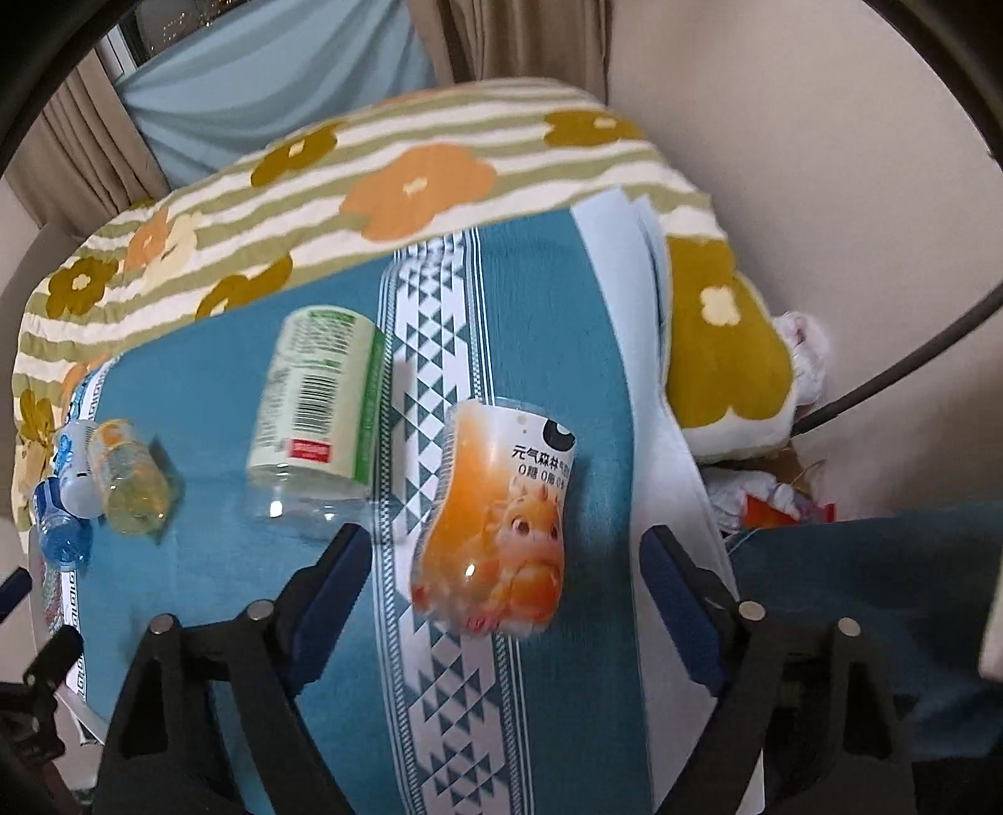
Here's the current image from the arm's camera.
The real width of the orange cartoon-label cup at (489,553) is roughly 4.9 centimeters.
